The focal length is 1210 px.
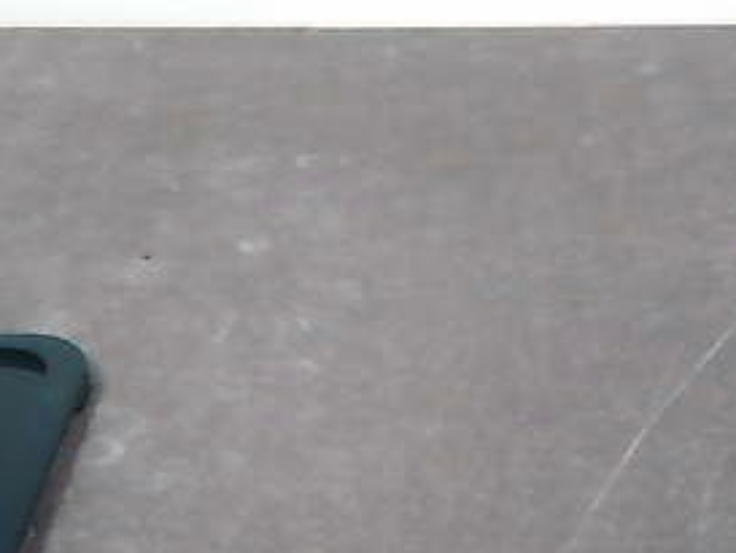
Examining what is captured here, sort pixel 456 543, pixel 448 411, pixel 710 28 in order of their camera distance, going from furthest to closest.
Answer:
pixel 710 28 > pixel 448 411 > pixel 456 543

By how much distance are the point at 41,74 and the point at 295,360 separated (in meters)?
0.302

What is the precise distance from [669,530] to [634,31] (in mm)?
420

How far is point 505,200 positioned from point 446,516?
19.9cm

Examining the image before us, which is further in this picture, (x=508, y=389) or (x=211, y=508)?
(x=508, y=389)

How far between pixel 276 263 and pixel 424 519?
152 millimetres

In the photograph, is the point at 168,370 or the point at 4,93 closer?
the point at 168,370

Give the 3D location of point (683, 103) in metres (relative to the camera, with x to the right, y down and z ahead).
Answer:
(0.146, -0.079, 0.585)

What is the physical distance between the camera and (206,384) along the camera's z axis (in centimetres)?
37.5

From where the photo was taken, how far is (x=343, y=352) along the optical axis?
0.391 meters

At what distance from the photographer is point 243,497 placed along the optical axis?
325 millimetres

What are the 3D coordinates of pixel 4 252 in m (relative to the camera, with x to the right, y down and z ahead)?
(-0.136, -0.009, 0.453)

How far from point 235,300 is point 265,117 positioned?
0.567 ft

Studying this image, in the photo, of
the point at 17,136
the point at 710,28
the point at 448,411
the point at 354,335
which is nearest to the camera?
the point at 448,411

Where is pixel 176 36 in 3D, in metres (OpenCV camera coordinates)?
(-0.104, -0.129, 0.674)

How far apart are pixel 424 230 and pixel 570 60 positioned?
0.210m

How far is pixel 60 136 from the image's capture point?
1.813 ft

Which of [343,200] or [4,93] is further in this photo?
[4,93]

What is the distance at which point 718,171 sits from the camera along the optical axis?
20.31 inches

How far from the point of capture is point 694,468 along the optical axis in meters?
0.338

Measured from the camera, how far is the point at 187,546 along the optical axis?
1.007 ft

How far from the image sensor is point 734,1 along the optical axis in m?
0.679

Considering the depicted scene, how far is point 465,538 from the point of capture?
0.311m
